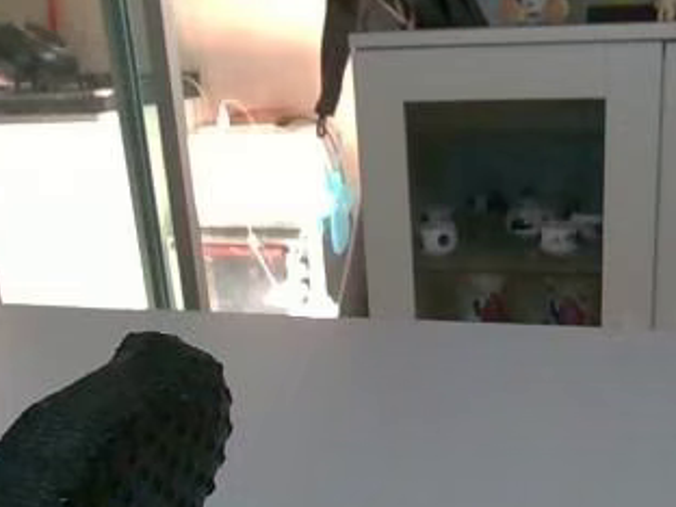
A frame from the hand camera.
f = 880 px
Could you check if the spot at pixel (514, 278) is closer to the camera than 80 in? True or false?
True
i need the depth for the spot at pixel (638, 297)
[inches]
36.5 in
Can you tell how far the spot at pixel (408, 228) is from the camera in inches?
39.1 in
